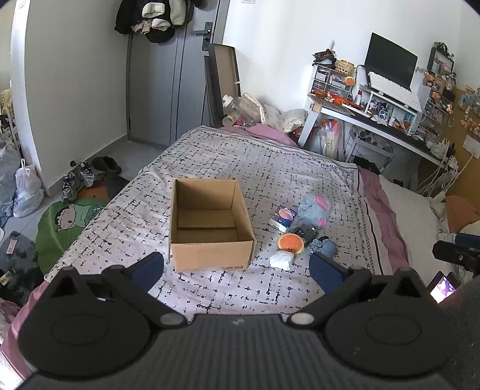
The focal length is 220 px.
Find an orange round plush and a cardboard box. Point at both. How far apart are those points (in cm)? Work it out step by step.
Orange round plush: at (292, 243), depth ≈ 47.9 cm
Cardboard box: at (212, 235), depth ≈ 51.3 cm
Difference in the image plane ≈ 18.0 cm
Depth difference = 51.3 - 47.9 = 3.4 cm
Distance = √(difference in the image plane² + depth difference²) = √(18.0² + 3.4²) = 18.3 cm
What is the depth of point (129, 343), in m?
0.045
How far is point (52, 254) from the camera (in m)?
0.807
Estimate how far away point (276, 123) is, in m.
1.130
